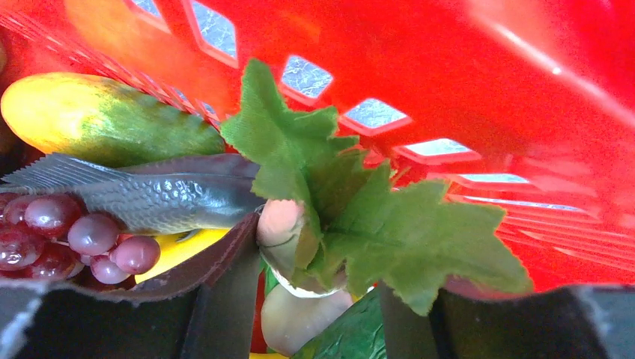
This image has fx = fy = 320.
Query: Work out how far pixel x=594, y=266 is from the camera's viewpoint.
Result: Pixel x=594, y=266 lies at roughly 10.6 cm from the camera.
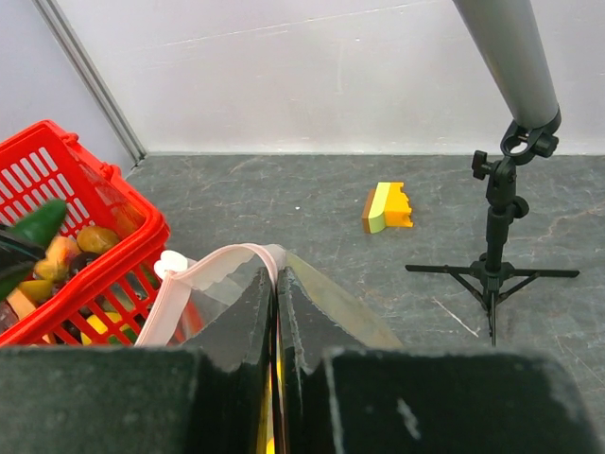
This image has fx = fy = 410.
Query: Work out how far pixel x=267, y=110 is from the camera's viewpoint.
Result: Pixel x=267, y=110 lies at roughly 79.5 cm from the camera.
